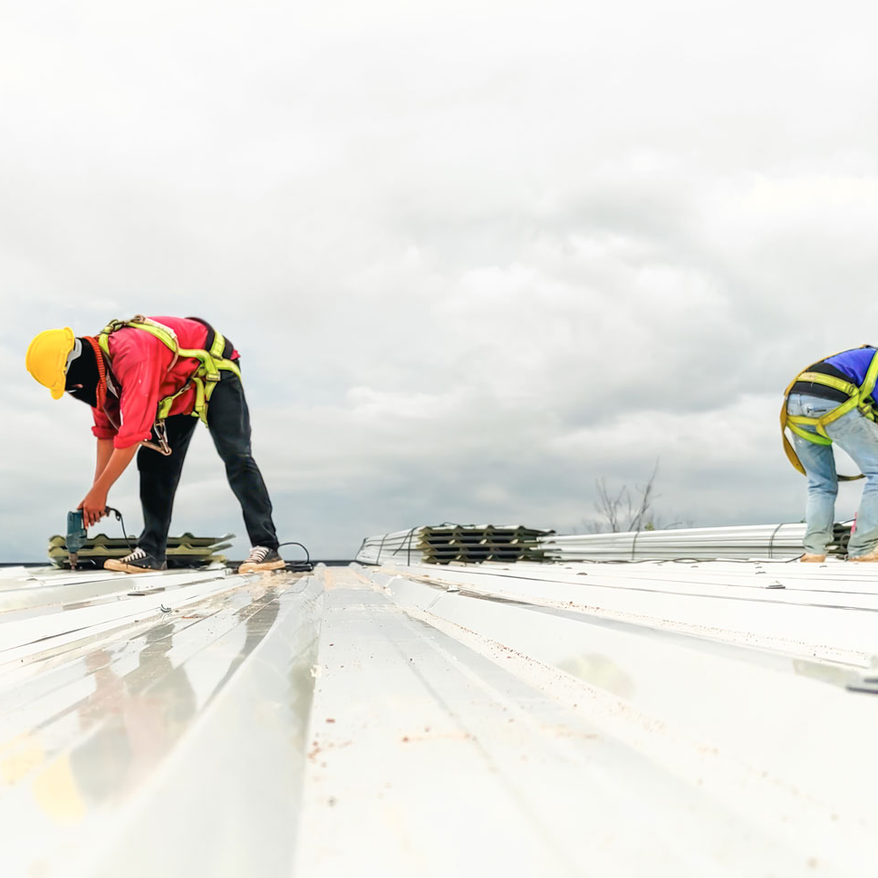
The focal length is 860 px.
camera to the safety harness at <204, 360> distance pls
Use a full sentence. The distance from the camera to the safety harness at <204, 360> is 13.8 feet.
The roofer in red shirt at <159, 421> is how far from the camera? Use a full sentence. The roofer in red shirt at <159, 421> lies at roughly 14.0 feet from the camera.
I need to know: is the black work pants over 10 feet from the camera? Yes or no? Yes.
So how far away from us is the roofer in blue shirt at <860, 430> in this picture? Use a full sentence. From where the picture was taken, the roofer in blue shirt at <860, 430> is about 14.2 feet away.
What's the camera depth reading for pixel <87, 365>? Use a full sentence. Pixel <87, 365> sits 13.4 feet from the camera.
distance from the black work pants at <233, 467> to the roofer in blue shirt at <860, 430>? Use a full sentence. A string stretched from the black work pants at <233, 467> to the roofer in blue shirt at <860, 430> would measure 10.4 feet.
